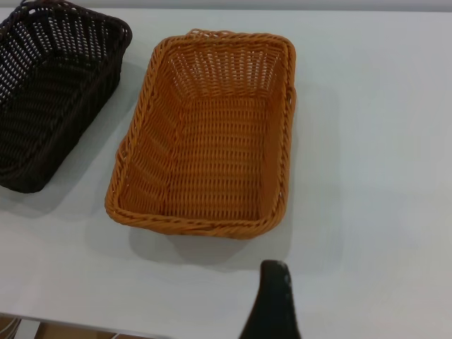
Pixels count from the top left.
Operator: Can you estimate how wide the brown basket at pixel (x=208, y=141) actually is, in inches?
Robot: 7.4 in
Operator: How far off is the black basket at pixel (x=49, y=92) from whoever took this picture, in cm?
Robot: 65.1 cm
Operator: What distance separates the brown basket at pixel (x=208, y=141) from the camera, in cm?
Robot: 57.1 cm
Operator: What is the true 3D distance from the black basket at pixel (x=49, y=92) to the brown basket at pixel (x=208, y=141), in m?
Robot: 0.267 m
